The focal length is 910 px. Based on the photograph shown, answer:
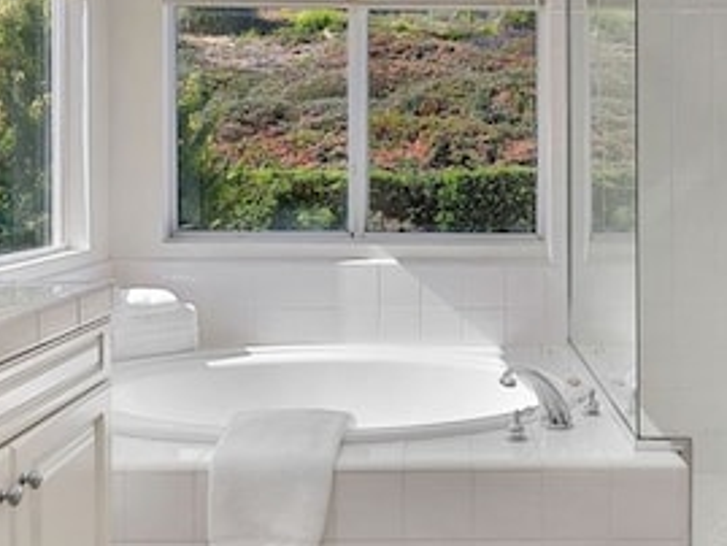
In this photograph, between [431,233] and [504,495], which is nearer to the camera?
[504,495]

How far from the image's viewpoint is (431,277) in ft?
10.3

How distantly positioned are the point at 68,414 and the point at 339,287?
1.59 m

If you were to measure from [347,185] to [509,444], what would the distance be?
55.9 inches

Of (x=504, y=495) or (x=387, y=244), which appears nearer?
(x=504, y=495)

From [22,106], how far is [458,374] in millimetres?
1549

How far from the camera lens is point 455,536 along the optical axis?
1.97 meters

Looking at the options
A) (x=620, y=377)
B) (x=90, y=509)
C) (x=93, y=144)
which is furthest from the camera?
(x=93, y=144)

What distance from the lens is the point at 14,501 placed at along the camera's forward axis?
56.4 inches

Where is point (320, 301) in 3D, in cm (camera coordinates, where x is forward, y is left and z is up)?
(317, 14, -9)

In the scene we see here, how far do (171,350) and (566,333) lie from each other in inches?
51.2

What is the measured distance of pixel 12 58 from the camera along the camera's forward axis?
8.59 ft

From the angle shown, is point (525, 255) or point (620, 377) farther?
point (525, 255)

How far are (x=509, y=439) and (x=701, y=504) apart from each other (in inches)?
27.5

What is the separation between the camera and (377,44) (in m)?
3.17

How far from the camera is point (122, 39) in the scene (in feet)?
10.2

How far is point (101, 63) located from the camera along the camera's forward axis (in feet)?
10.1

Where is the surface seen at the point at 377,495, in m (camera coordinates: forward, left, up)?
(1.97, -0.04, -0.46)

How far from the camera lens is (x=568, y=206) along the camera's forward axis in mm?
3028

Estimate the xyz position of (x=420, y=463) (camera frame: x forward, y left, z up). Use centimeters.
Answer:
(197, -13, -39)

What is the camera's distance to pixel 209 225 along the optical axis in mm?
3279

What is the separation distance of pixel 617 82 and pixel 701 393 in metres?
0.97

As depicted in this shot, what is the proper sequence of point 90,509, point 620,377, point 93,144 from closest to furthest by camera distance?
point 90,509 < point 620,377 < point 93,144
